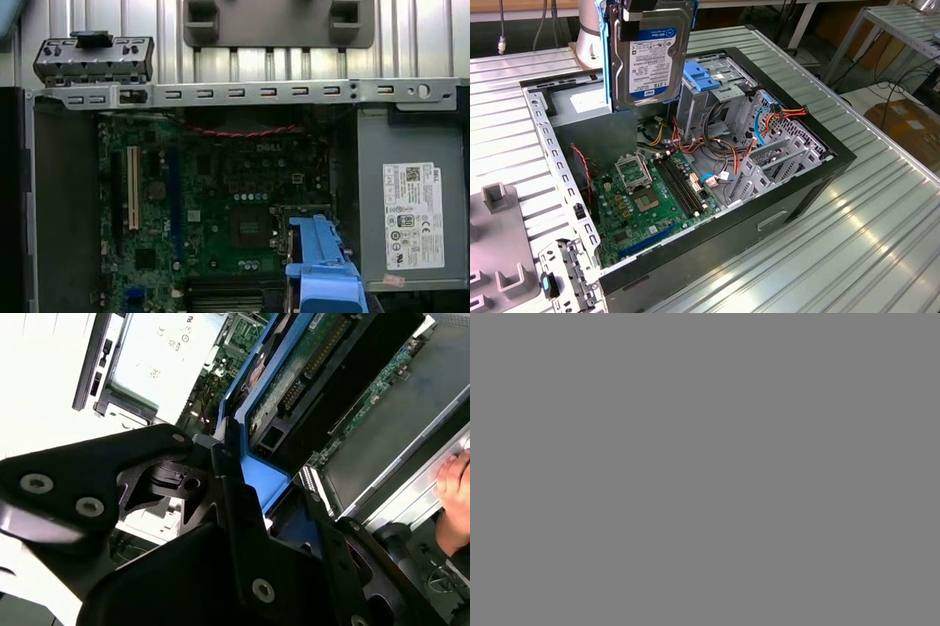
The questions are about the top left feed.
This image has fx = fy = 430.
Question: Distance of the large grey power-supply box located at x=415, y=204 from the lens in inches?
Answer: 12.4 in

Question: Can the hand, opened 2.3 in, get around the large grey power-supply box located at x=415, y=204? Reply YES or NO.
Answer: NO

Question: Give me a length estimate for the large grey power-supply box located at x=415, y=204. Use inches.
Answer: 4.7 in

